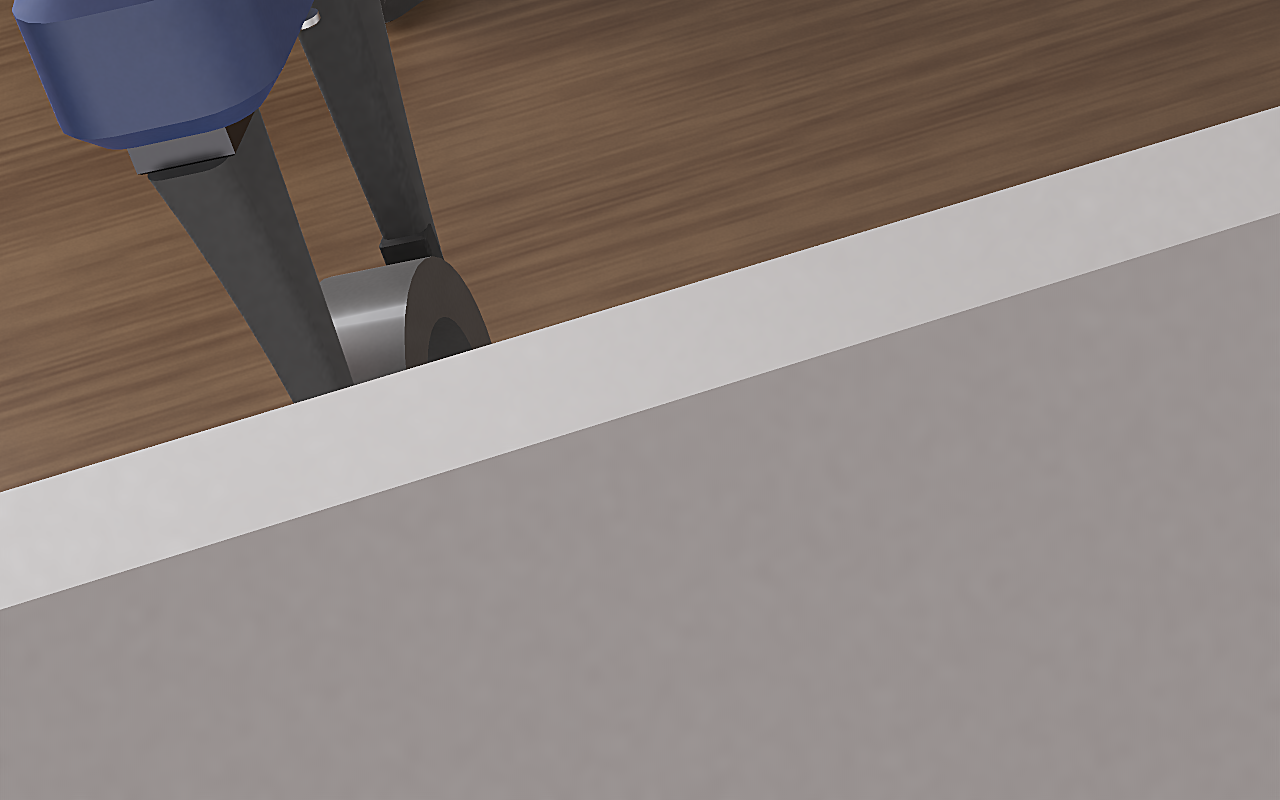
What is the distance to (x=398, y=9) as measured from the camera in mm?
1122

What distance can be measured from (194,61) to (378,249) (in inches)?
16.71

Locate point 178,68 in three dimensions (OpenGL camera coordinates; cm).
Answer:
(-7.0, 5.0, -64.1)

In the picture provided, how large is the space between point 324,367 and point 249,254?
0.03 m

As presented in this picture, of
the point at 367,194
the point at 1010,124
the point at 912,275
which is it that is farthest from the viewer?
the point at 1010,124

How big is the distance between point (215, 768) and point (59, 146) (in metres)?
0.53

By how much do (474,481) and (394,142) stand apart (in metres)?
0.19

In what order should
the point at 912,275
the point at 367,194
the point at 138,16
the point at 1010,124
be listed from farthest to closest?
the point at 1010,124
the point at 367,194
the point at 138,16
the point at 912,275

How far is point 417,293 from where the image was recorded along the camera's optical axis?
2.375 feet

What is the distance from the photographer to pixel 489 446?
56.7cm

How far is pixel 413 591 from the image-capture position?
0.58 m

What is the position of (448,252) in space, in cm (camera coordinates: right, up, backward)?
(-4.8, 3.7, -106.3)

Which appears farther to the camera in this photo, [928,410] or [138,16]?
[138,16]

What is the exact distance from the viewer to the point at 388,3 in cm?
111.7

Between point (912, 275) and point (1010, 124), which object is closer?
point (912, 275)

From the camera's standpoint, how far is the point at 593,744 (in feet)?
2.02

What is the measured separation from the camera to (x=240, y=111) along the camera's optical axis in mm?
648

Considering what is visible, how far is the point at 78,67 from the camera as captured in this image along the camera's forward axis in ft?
2.11

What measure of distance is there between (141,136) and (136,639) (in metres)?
0.12

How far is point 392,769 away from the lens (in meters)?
0.60

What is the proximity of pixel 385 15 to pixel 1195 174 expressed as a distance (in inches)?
21.31

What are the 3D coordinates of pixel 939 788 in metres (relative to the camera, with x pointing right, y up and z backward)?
(0.047, -0.061, -0.661)
